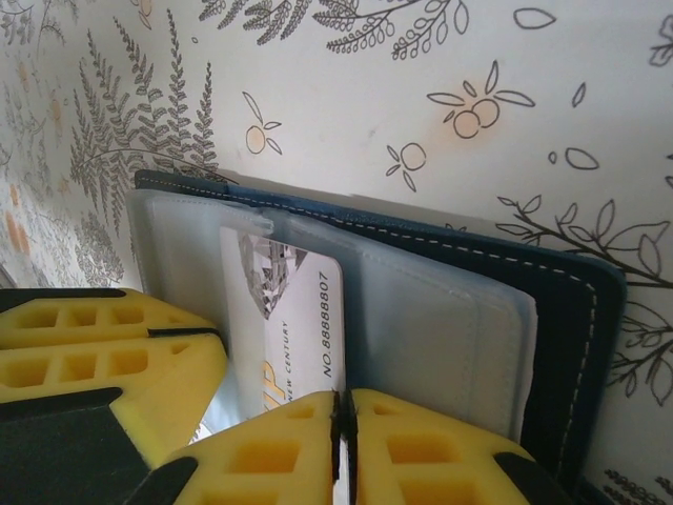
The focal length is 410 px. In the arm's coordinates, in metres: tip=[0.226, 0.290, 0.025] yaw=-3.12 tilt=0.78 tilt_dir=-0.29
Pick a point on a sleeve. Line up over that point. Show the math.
Sleeve: pixel (431, 326)
Going straight down, the gripper lands at: (381, 384)
Error right in the image ~ 0.018 m
Error up in the image ~ 0.023 m
Image right, in the arm's axes = (cos(yaw), sin(yaw)) = (cos(-3.12), sin(-3.12)) = (-1.000, -0.022)
Image up, in the arm's axes = (-sin(yaw), cos(yaw)) = (0.022, -1.000)
Move = error right * image right + error up * image up = 0.018 * (-1.000, -0.022) + 0.023 * (0.022, -1.000) = (-0.017, -0.023) m
Target = tip + move = (0.226, 0.290) + (-0.017, -0.023) = (0.209, 0.267) m
Length of the move = sqrt((-0.017)**2 + (-0.023)**2) = 0.029 m
Already lined up (within 0.02 m)? 0.029 >= 0.02, so no
